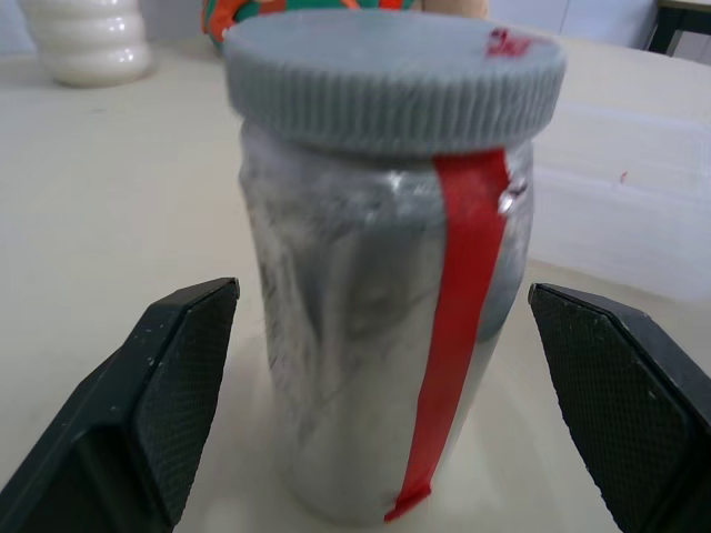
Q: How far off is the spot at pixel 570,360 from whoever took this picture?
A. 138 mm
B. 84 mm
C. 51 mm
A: B
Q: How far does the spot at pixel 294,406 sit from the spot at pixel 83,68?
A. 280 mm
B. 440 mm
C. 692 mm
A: B
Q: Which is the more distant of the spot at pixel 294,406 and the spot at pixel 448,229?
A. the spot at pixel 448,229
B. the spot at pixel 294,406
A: B
